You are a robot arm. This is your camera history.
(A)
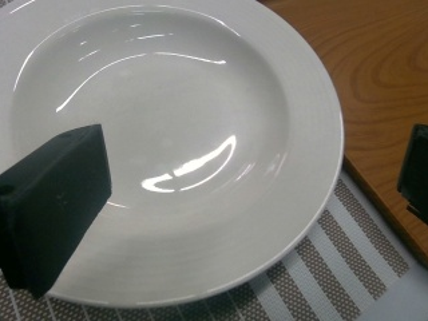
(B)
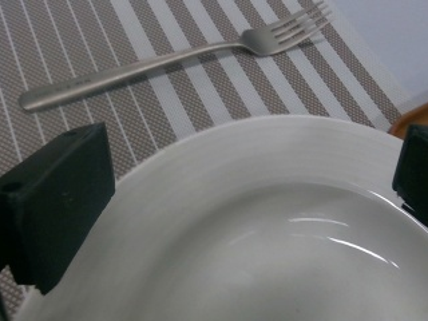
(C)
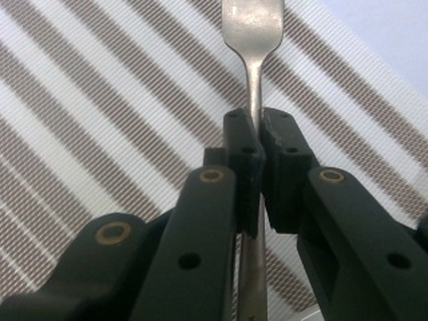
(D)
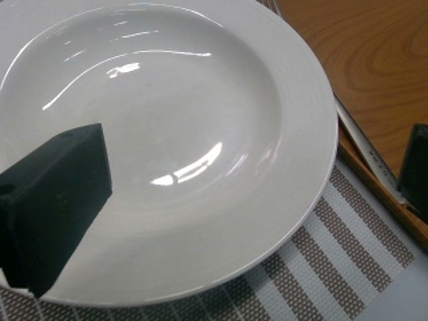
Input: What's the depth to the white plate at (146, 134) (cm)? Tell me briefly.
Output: 18.0 cm or so.
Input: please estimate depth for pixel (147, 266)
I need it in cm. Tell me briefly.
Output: Close to 12.4 cm.
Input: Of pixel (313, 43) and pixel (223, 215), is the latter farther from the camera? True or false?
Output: false
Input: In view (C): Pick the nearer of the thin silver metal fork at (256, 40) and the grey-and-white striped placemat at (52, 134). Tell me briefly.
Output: the thin silver metal fork
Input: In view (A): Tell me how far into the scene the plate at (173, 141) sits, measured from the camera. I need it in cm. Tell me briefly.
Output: Looks like 18.3 cm.
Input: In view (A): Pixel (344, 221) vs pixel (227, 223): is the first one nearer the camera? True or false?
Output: false
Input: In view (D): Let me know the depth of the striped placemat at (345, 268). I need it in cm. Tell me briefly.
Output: 15.5 cm.
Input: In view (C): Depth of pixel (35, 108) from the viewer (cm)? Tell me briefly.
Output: Somewhere near 14.0 cm.
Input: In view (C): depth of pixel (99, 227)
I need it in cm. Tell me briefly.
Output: Maybe 6.6 cm.
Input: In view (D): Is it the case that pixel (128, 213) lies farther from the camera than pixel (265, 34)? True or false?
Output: false
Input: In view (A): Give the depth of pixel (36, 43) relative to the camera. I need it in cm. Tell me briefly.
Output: About 17.8 cm.
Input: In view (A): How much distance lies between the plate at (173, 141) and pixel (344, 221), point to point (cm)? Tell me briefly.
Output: Best guess: 11.9 cm.
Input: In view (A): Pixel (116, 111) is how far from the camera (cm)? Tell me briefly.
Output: 18.7 cm.
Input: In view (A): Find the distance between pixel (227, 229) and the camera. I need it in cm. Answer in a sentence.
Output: Its depth is about 14.3 cm.
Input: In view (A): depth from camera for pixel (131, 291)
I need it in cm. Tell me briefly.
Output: Maybe 12.1 cm.
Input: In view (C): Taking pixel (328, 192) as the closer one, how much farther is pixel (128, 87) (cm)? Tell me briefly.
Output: Estimated 7.0 cm.
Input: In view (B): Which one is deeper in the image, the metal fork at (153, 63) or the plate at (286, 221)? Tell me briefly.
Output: the metal fork
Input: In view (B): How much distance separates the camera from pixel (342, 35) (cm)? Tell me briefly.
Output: 19.9 cm or so.
